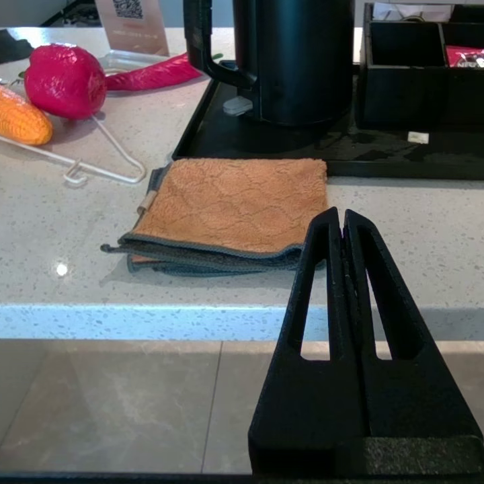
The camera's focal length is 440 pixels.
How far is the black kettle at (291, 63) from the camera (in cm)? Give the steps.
Actual size ≈ 16.6 cm
Edge pixels: (191, 63), (351, 63)
Size in the image = 351 - 191 = 160 px
Distance from the camera = focal length * actual size / size in the image = 440 * 16.6 / 160 = 45.7 cm
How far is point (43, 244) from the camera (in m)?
0.338
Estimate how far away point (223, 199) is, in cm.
34.8
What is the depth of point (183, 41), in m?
0.670
